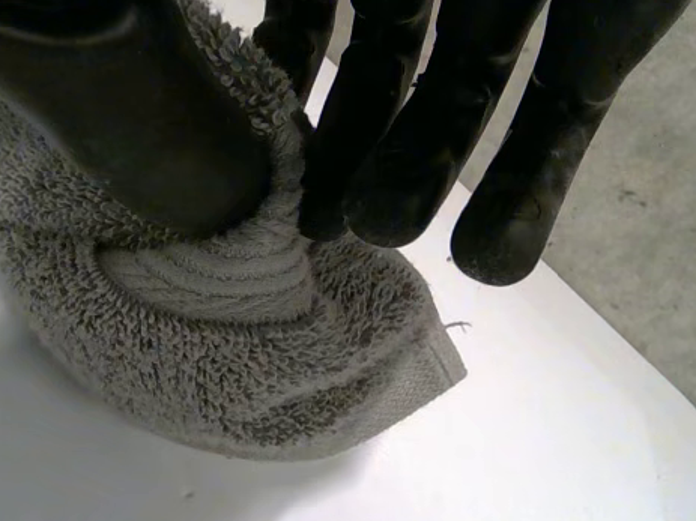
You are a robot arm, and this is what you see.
In terms of distance to the camera, which is greater: the spot at (60, 340) or the spot at (597, 364)? -> the spot at (597, 364)
Give me the depth of the spot at (523, 511). Report lengths in inches. -> about 10.3 inches
Okay, the spot at (570, 110) versus the spot at (695, 448): which one's closer to the camera? -> the spot at (570, 110)
